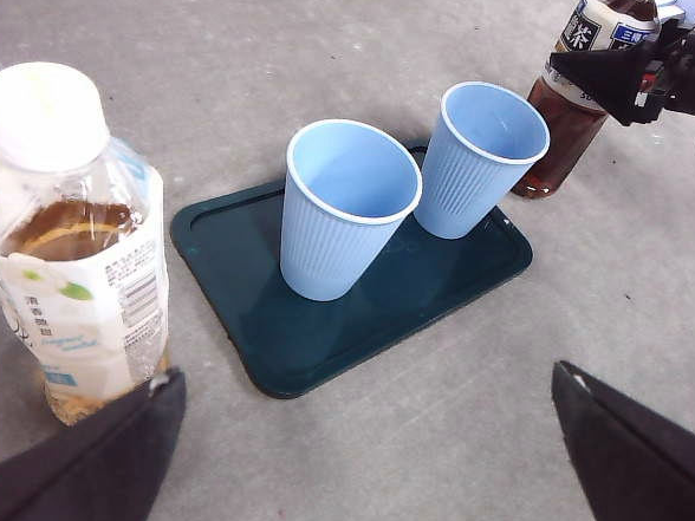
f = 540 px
If the gripper moved left, as seen from its wrist camera, would that carry it toward the bottle at <76, 268>? Answer: yes
Would a gripper starting at the left edge of the image have more or less risk of hitting the cap at <43, 108> than one at the right edge? Answer: more
